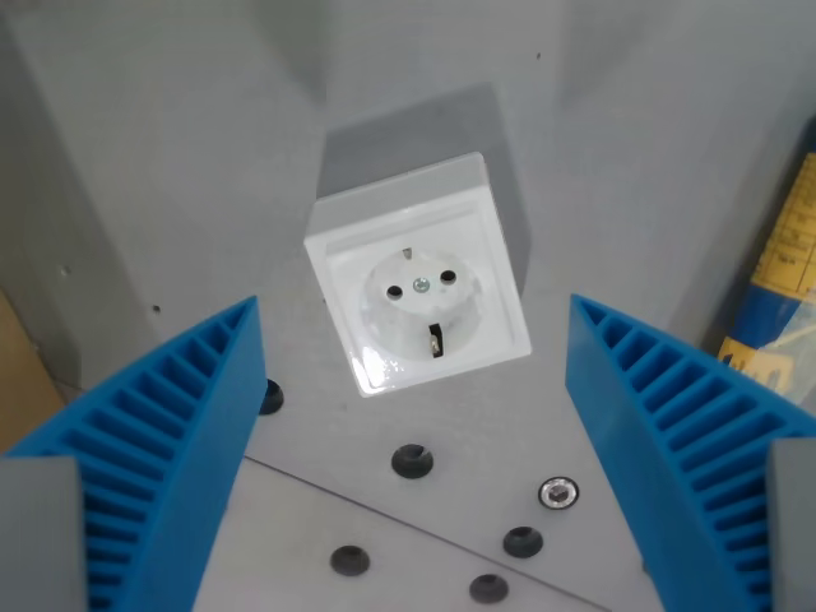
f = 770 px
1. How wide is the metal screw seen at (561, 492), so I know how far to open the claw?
0.017 metres
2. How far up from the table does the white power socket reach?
0.049 metres
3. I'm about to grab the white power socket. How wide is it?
0.061 metres
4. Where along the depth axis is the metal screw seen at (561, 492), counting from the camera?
0.338 metres
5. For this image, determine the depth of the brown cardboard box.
0.297 metres
